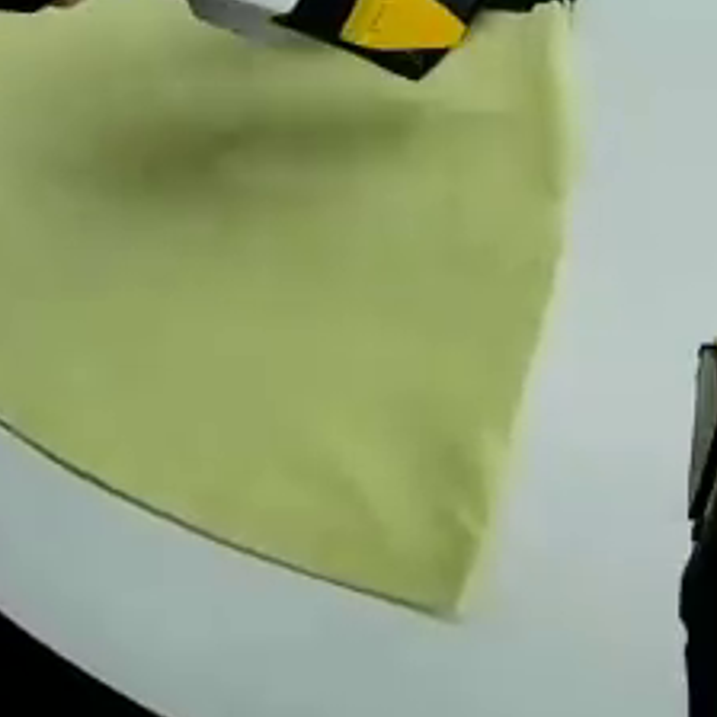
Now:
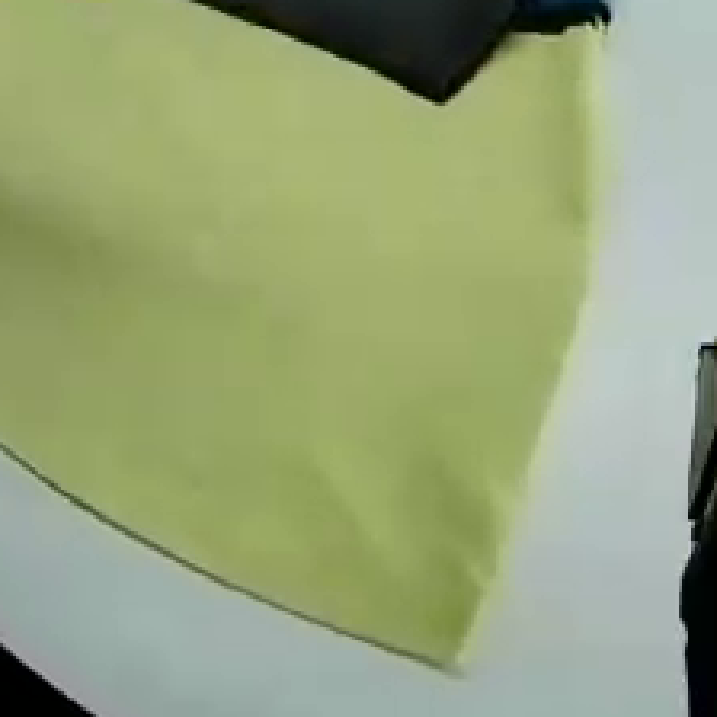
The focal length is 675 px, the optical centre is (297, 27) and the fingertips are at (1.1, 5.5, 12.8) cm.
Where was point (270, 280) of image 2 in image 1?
[257, 255]
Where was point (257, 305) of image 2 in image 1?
[246, 280]
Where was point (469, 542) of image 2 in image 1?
[461, 494]
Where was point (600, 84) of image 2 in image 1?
[567, 61]
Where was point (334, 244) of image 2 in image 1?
[317, 218]
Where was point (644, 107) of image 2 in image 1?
[612, 86]
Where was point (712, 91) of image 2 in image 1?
[677, 64]
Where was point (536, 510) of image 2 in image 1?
[524, 458]
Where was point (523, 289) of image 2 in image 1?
[499, 255]
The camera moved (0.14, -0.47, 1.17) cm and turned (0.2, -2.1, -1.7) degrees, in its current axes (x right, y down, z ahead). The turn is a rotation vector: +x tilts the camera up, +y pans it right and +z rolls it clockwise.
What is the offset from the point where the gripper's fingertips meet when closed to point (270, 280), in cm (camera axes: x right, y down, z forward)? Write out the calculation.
In image 1: (257, 255)
Lens distortion: too large to triangulate
Depth ≈ 21.5 cm
Right of the camera ≈ -0.9 cm
Down from the camera ≈ 8.4 cm
From the fingertips = (right, down, depth) - fingertips = (-0.9, 8.4, 21.5) - (1.1, 5.5, 12.8) = (-2.0, 2.9, 8.7) cm
Between the fingers? no
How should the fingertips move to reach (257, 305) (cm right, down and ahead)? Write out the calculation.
In image 1: (246, 280)
Lens distortion: too large to triangulate
Depth ≈ 20.9 cm
Right of the camera ≈ -1.3 cm
Down from the camera ≈ 9.2 cm
From the fingertips = (right, down, depth) - fingertips = (-1.3, 9.2, 20.9) - (1.1, 5.5, 12.8) = (-2.4, 3.7, 8.1) cm
Between the fingers? no
